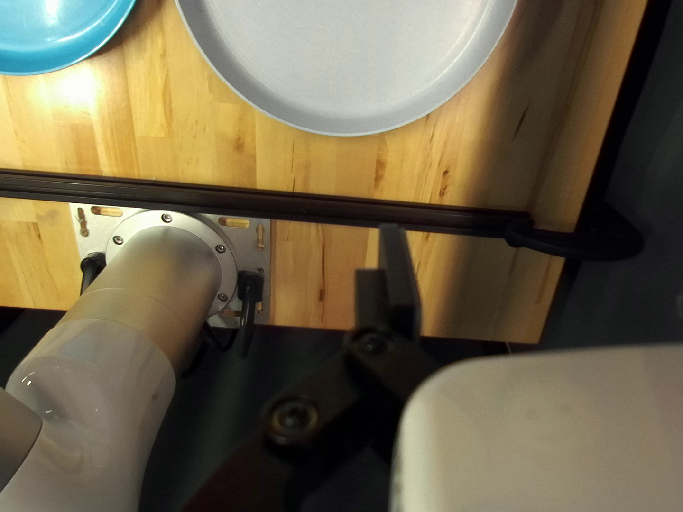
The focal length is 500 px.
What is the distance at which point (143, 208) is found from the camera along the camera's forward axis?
1.524 ft

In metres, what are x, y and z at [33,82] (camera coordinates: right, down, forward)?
(-0.256, -0.144, 0.418)

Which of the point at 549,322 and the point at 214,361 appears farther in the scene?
the point at 214,361

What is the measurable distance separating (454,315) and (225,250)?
23.9 centimetres

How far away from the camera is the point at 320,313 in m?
0.524

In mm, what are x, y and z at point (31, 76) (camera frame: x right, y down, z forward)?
(-257, -148, 416)

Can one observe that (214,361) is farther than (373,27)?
Yes

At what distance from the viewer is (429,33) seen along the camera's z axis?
39.0 cm

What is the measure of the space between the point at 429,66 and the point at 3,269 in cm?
45.7

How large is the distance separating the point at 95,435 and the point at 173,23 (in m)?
0.303

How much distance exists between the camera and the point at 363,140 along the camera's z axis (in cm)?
43.2

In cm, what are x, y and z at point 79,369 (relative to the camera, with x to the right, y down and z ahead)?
(-16.2, 7.0, 31.2)

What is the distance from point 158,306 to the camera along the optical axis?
1.209 feet

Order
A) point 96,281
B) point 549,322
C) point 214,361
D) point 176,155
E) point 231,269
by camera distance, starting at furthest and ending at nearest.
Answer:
point 214,361, point 549,322, point 231,269, point 176,155, point 96,281

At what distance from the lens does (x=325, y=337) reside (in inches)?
25.79

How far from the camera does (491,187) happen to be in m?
0.450

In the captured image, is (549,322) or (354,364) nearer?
(354,364)

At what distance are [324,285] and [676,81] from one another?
0.357 meters

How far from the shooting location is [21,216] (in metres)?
0.479

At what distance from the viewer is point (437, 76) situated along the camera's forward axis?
0.399 m

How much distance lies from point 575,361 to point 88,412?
292mm

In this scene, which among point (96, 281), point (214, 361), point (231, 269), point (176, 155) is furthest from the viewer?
point (214, 361)

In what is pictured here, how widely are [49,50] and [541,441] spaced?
45.5cm
